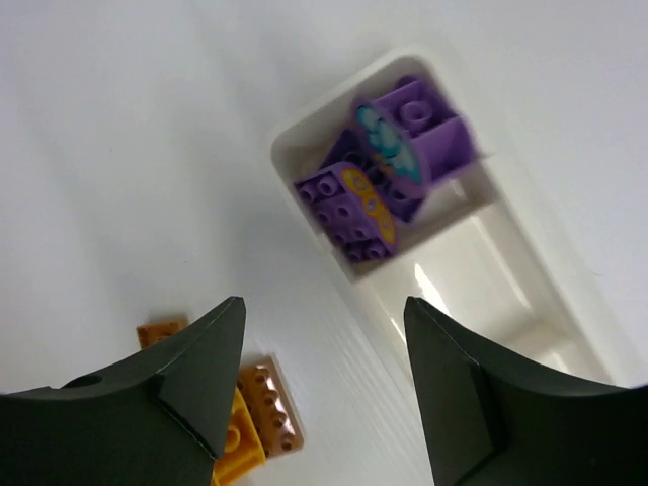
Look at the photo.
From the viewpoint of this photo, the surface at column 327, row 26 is ten inches away.
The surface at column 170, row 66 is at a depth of ten inches.
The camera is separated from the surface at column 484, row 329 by ten inches.
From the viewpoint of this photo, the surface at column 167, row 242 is eleven inches away.
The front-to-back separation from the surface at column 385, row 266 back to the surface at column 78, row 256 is two inches.
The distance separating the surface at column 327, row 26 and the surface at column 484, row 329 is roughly nine inches.
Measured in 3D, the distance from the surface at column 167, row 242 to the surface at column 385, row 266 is six inches.
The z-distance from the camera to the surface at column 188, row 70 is ten inches.
